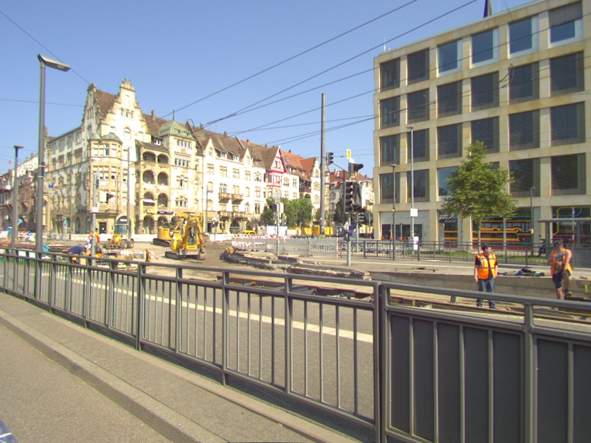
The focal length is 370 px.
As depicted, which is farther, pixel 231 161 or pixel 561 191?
pixel 231 161

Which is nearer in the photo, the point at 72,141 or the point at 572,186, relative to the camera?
the point at 572,186

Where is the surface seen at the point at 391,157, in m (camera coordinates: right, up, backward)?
(9.50, 6.20, -37.73)

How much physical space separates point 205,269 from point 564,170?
89.9 feet

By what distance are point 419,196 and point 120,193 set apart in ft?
147

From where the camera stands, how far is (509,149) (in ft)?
103

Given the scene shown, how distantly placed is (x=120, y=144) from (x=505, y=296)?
58.3 metres

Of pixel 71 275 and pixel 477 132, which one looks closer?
pixel 71 275

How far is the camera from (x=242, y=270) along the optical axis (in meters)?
19.4

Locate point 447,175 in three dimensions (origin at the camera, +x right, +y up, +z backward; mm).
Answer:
(11156, 3255, -28153)

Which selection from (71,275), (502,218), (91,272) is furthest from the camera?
(502,218)

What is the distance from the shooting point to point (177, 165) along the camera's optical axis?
63063mm

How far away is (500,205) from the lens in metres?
25.1

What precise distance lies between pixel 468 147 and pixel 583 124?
9.30 meters

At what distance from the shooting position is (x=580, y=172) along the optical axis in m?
28.7

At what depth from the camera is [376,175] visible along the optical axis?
38128 mm

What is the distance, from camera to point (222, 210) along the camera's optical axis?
73758 mm

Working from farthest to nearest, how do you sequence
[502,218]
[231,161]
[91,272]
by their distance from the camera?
[231,161], [502,218], [91,272]

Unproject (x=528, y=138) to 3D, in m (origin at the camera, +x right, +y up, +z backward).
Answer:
(18.40, 6.36, -30.80)

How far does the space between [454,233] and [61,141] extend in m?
66.4

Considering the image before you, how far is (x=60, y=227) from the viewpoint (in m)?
64.2

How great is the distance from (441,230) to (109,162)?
47142mm

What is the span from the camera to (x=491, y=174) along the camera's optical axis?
25.6 metres
